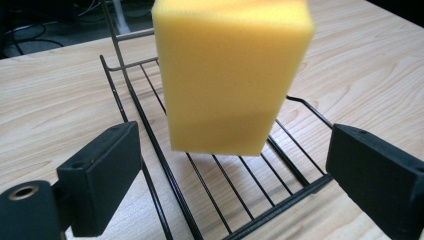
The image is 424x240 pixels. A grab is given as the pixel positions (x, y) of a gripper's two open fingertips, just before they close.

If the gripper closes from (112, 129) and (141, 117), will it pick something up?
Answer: Yes

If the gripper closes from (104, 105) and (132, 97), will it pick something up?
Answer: Yes

